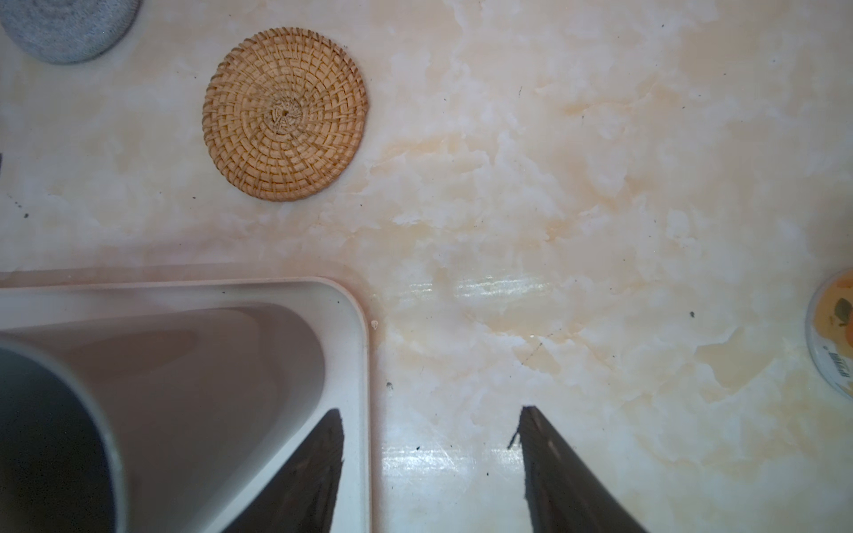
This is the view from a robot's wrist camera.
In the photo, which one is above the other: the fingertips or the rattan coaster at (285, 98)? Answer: The rattan coaster at (285, 98).
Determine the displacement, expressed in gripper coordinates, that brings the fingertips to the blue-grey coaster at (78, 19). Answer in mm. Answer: 236 mm left, then 129 mm up, then 189 mm forward.
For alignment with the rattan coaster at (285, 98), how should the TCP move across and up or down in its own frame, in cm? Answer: 9.1 cm left, then 8.4 cm up.
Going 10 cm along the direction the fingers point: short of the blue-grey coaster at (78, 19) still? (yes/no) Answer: Yes.
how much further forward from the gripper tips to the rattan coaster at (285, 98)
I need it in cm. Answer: Approx. 15.4 cm.
